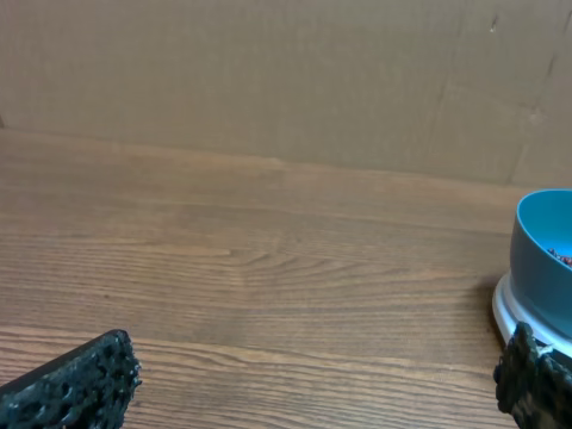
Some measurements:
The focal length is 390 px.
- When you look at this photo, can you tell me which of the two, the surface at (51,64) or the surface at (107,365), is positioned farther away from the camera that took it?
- The surface at (51,64)
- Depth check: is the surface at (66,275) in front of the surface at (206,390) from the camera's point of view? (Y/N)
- N
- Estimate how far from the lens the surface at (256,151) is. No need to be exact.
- 617mm
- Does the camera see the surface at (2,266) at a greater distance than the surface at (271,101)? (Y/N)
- N
